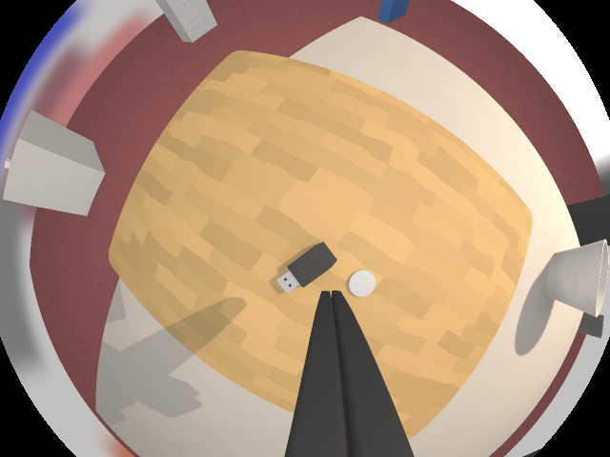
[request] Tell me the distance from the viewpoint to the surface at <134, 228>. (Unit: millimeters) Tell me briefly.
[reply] Looks like 156 millimeters.
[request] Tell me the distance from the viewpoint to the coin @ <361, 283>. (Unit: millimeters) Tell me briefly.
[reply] Looks like 135 millimeters.
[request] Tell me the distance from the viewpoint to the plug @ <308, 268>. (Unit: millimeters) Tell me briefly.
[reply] Looks like 133 millimeters.
